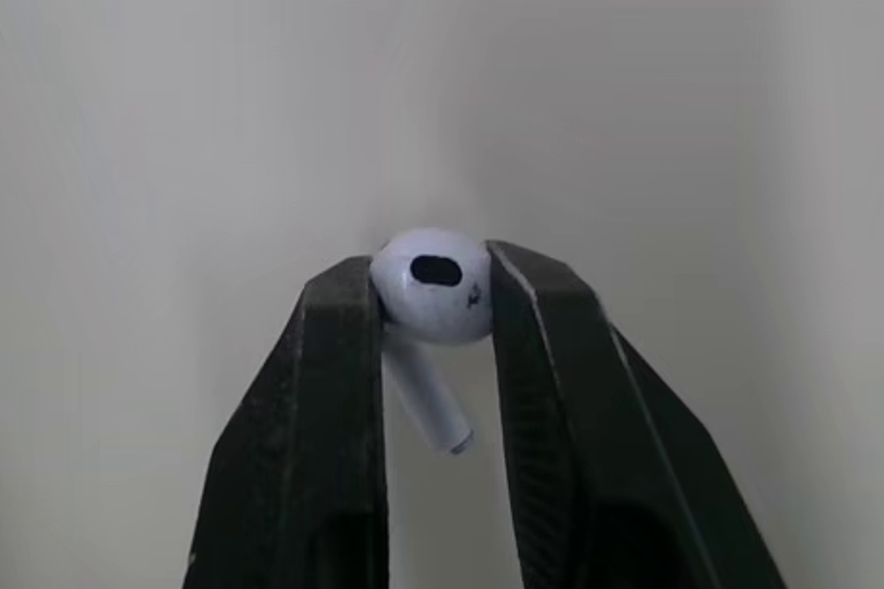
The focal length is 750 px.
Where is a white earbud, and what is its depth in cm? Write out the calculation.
Location: (432, 272)
Endpoints: (429, 229), (436, 448)
Apparent size = sqrt((436 - 429)^2 + (448 - 229)^2) = 219 px
Actual size: about 2.9 cm
Distance = focal length * actual size / apparent size = 750 * 2.9 / 219 = 9.9 cm
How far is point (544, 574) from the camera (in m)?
0.069
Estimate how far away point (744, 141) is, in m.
0.110
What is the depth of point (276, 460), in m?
0.065
